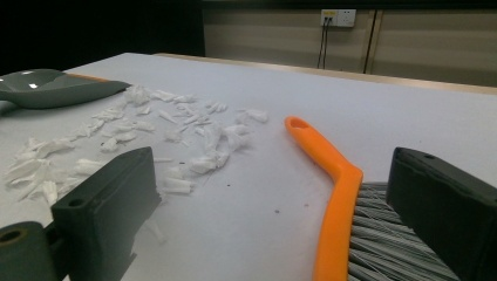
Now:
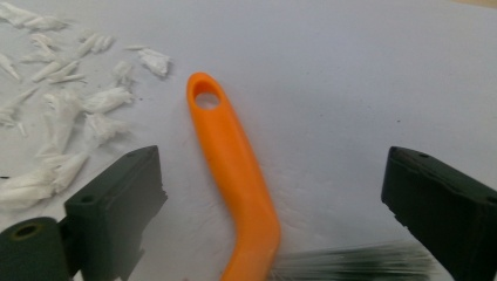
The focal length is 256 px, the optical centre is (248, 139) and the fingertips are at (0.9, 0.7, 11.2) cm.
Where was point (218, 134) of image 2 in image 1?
[312, 138]
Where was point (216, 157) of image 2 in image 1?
[312, 149]
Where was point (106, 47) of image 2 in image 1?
[224, 109]
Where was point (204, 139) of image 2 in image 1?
[303, 143]
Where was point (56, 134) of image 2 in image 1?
[212, 141]
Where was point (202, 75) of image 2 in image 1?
[293, 117]
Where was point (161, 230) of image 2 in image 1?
[285, 185]
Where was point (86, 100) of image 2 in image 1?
[223, 128]
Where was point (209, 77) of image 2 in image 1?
[297, 118]
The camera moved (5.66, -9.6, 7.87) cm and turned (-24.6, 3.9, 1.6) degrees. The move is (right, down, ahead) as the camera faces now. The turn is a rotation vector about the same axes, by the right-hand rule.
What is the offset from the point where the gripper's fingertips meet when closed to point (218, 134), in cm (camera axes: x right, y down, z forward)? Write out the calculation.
Match in image 1: (312, 138)
Lens distortion: small
Corrected for the turn = (312, 138) rotated by (24.6, -3.9, -1.6) degrees = (297, 20)
Parallax in y = 20 - 134 = -114 px
Pixels from centre = 20 - 139 = -119 px
Depth = (focal length * move down - pixels from centre * move ahead) / parallax = (256 * (-9.6) - (-119) * 7.87) / (-114) = (-2457.6 - (-936.53)) / (-114) = -1521.07 / (-114) = 13.3 cm
Right of the camera = (x - centre x) * depth / focal length = (218 - 248) * 13.3 / 256 = -1.6 cm
Down from the camera = (y - centre y) * depth / focal length = (134 - 139) * 13.3 / 256 = -0.3 cm
Offset = (right, down, depth) - fingertips = (-1.6, -0.3, 13.3) - (0.9, 0.7, 11.2) = (-2.5, -1.0, 2.1) cm
Would the fingertips close on that exact spot? no
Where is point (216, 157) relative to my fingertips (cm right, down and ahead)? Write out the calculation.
Match in image 1: (312, 149)
Lens distortion: small
Corrected for the turn = (312, 149) rotated by (24.6, -3.9, -1.6) degrees = (297, 33)
Parallax in y = 33 - 157 = -124 px
Pixels from centre = 33 - 139 = -106 px
Depth = (focal length * move down - pixels from centre * move ahead) / parallax = (256 * (-9.6) - (-106) * 7.87) / (-124) = (-2457.6 - (-834.22)) / (-124) = -1623.38 / (-124) = 13.1 cm
Right of the camera = (x - centre x) * depth / focal length = (216 - 248) * 13.1 / 256 = -1.6 cm
Down from the camera = (y - centre y) * depth / focal length = (157 - 139) * 13.1 / 256 = 0.9 cm
Offset = (right, down, depth) - fingertips = (-1.6, 0.9, 13.1) - (0.9, 0.7, 11.2) = (-2.5, 0.2, 1.9) cm
Would the fingertips close on that exact spot? no
